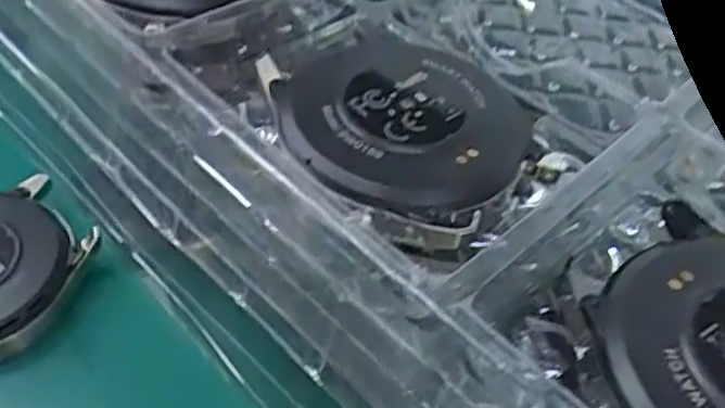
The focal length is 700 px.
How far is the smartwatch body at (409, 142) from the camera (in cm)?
12.4
